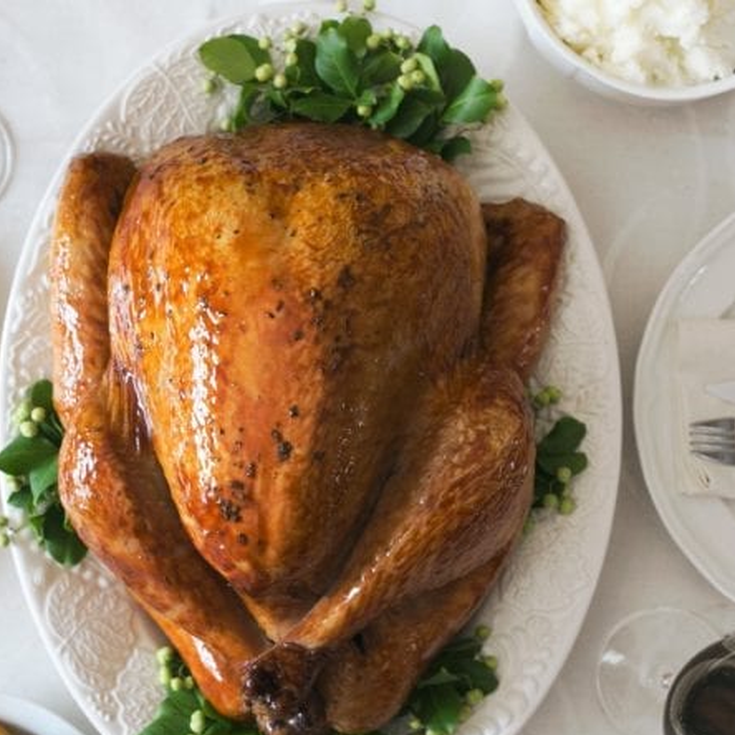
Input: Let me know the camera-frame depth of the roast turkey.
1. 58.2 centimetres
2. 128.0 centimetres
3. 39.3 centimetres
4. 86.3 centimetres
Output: 4.
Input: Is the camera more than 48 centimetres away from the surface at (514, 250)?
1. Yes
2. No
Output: 1.
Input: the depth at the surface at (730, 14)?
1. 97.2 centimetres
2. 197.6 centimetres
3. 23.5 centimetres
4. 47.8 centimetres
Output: 1.
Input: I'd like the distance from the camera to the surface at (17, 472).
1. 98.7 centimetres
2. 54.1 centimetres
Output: 1.
